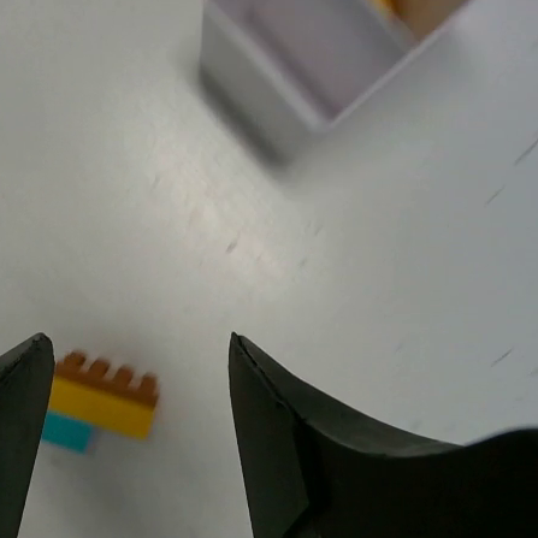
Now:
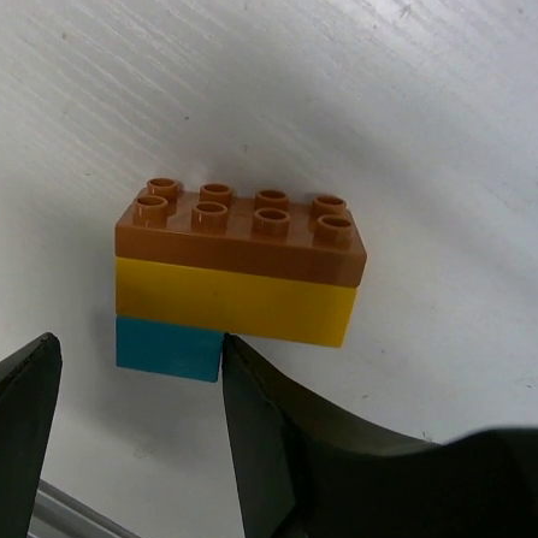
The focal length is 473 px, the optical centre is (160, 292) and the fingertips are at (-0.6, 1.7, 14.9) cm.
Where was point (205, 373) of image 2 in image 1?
[82, 448]
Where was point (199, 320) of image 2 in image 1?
[84, 417]
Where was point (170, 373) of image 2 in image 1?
[62, 445]
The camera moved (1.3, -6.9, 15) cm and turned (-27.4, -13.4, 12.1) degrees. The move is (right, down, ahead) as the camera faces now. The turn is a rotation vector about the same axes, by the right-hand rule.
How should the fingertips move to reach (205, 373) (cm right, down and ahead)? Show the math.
Same point in image 1: (82, 448)
Lens distortion: small
Corrected for the turn = (82, 448) rotated by (27.4, 13.4, -12.1) degrees = (205, 217)
Disparity in y = 217 − 373 = -156 px
Pixels from centre = 217 − 292 = -75 px
Depth = (focal length × move down − pixels from centre × move ahead) / disparity = (473 × (-6.9) − (-75) × 15) / (-156) = (-3263.7 − (-1125)) / (-156) = -2138.7 / (-156) = 13.7 cm
Right of the camera = (x − centre x) × depth / focal length = (205 − 160) × 13.7 / 473 = 1.3 cm
Down from the camera = (y − centre y) × depth / focal length = (373 − 292) × 13.7 / 473 = 2.3 cm
Offset = (right, down, depth) − fingertips = (1.3, 2.3, 13.7) − (-0.6, 1.7, 14.9) = (1.9, 0.6, -1.2) cm
Between the fingers? yes
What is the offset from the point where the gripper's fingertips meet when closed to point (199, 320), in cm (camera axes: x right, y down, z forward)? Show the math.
Same point in image 1: (84, 417)
Lens distortion: small
Corrected for the turn = (84, 417) rotated by (27.4, 13.4, -12.1) degrees = (200, 188)
Disparity in y = 188 − 320 = -132 px
Pixels from centre = 188 − 292 = -104 px
Depth = (focal length × move down − pixels from centre × move ahead) / disparity = (473 × (-6.9) − (-104) × 15) / (-132) = (-3263.7 − (-1560)) / (-132) = -1703.7 / (-132) = 12.9 cm
Right of the camera = (x − centre x) × depth / focal length = (199 − 160) × 12.9 / 473 = 1.1 cm
Down from the camera = (y − centre y) × depth / focal length = (320 − 292) × 12.9 / 473 = 0.8 cm
Offset = (right, down, depth) − fingertips = (1.1, 0.8, 12.9) − (-0.6, 1.7, 14.9) = (1.7, -0.9, -2.0) cm
Between the fingers? no
